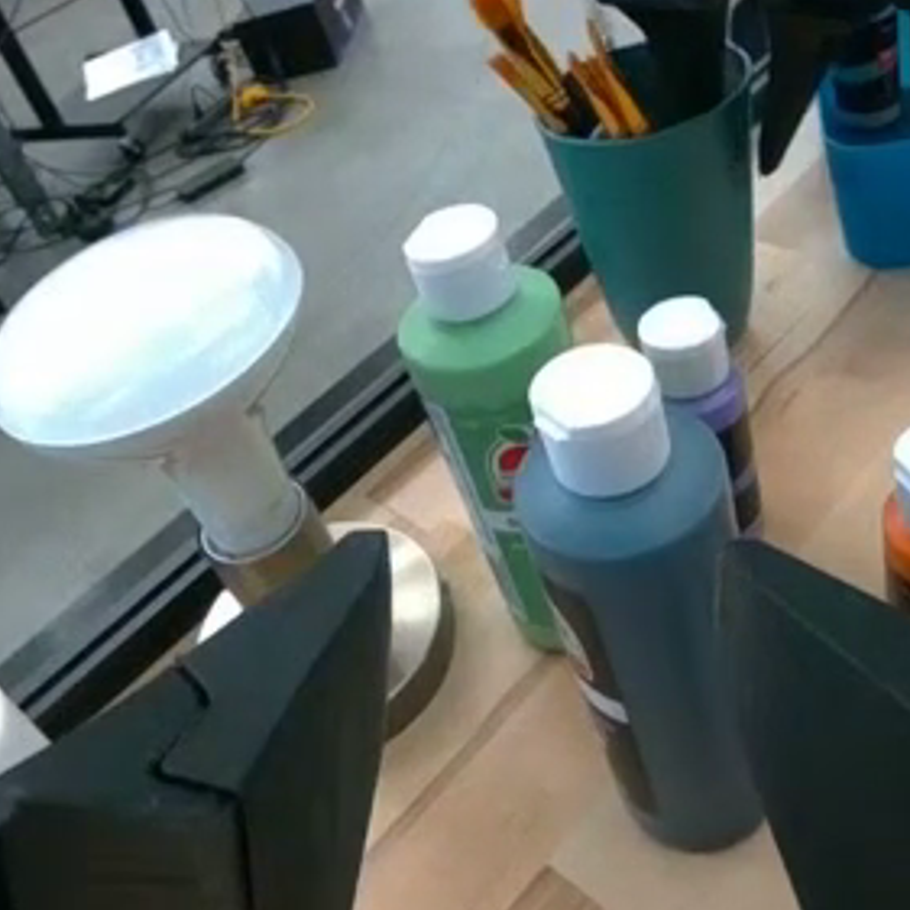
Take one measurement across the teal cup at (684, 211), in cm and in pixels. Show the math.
True span ≈ 7.0 cm
Edge pixels: (584, 249), (751, 187)
Span in the image = √((751 - 584)² + (249 - 187)²) = 178 px
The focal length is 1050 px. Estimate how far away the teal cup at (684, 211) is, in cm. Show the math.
Distance from the camera = focal length · true span / span in the image = 1050 · 7.0 / 178 = 41.3 cm
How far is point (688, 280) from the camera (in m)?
0.427
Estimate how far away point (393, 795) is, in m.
0.348
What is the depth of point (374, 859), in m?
0.333
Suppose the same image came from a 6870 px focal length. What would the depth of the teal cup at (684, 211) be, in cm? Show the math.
Distance from the camera = focal length · true span / span in the image = 6870 · 7.0 / 178 = 270.2 cm
